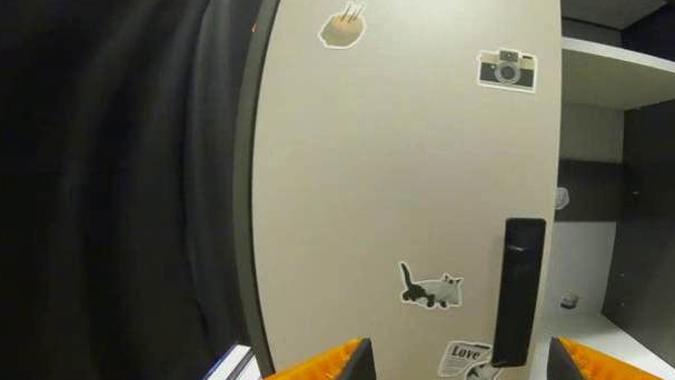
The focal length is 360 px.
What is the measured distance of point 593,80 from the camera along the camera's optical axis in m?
0.334

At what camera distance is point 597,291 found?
48.4cm

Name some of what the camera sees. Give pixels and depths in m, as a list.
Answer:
- small box (228, 367): 0.524 m
- shelf (631, 78): 0.289 m
- black upright handle (519, 292): 0.223 m

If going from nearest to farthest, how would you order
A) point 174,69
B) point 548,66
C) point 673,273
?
point 548,66, point 673,273, point 174,69

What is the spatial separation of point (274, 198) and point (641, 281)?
1.701ft

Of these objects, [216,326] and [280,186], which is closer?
[280,186]

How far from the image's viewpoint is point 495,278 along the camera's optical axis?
257 millimetres

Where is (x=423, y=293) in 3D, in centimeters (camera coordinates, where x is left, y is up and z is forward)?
(-6.5, -9.6, 27.1)

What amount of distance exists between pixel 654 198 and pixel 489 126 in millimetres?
354

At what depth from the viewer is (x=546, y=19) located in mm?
232

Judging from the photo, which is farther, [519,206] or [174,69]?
[174,69]

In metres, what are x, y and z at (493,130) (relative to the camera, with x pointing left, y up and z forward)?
(-0.117, 0.053, 0.250)

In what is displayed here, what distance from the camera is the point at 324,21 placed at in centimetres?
27.2

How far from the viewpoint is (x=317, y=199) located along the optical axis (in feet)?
0.923

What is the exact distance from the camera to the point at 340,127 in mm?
274

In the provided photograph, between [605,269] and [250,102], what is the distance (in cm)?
61.7

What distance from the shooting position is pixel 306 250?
0.287 m

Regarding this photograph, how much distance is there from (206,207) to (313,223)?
59.7cm
